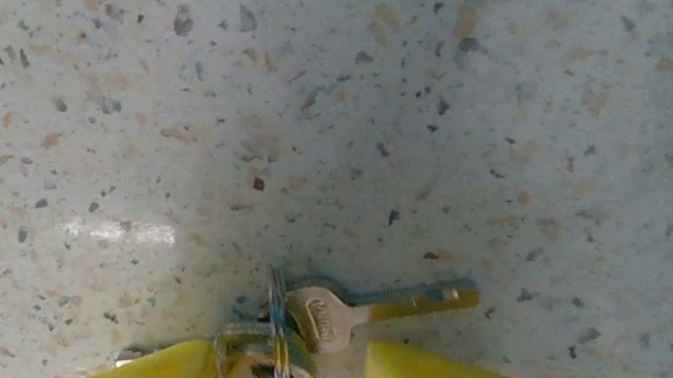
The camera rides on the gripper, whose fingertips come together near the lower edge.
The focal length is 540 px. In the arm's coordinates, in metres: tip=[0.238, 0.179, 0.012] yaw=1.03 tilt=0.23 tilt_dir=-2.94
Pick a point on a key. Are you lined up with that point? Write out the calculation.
Key: at (320, 315)
Going straight down, the gripper lands at: (289, 367)
Error right in the image ≈ 0.005 m
Error up in the image ≈ 0.010 m
Image right, in the arm's axes = (cos(yaw), sin(yaw)) = (cos(1.03), sin(1.03)) = (0.515, 0.857)
Image up, in the arm's axes = (-sin(yaw), cos(yaw)) = (-0.857, 0.515)
Move = error right × image right + error up × image up = 0.005 × (0.515, 0.857) + 0.010 × (-0.857, 0.515) = (-0.006, 0.009) m
Goal = tip + move = (0.238, 0.179) + (-0.006, 0.009) = (0.232, 0.188) m
Length of the move = √((-0.006)² + 0.009²) = 0.011 m
Lined up (within 0.02 m)? 0.011 < 0.02, so yes
